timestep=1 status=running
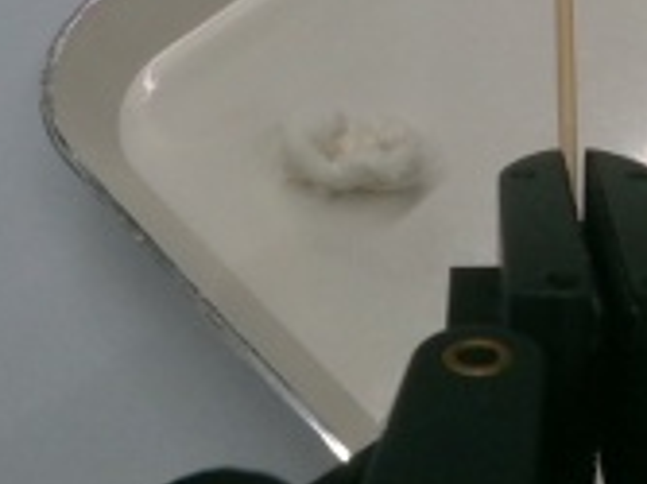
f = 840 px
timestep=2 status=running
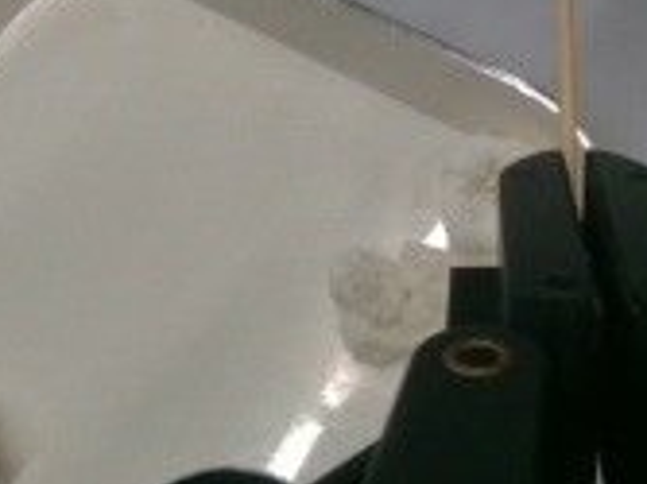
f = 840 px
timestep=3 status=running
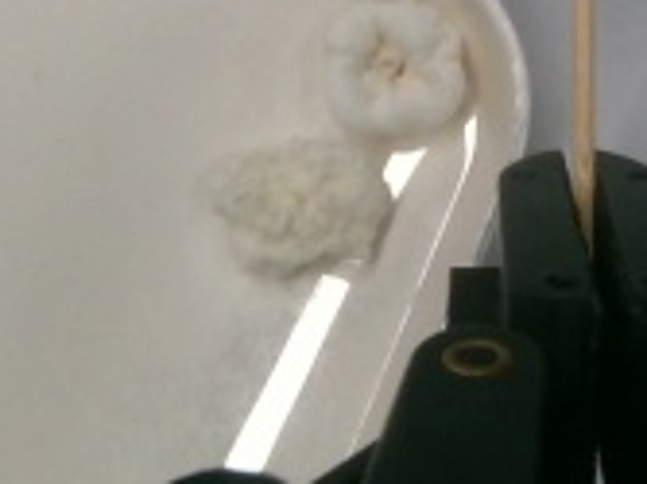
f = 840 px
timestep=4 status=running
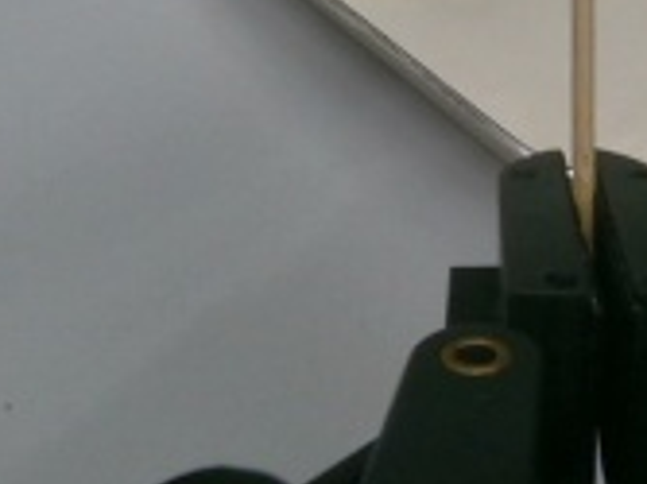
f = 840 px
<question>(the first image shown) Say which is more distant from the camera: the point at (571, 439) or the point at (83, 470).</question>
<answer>point at (83, 470)</answer>
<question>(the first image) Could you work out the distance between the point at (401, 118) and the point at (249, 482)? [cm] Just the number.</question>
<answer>11.8</answer>
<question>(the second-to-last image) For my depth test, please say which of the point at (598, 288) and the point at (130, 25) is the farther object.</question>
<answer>point at (130, 25)</answer>
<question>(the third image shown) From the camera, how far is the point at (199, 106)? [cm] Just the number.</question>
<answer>15.1</answer>
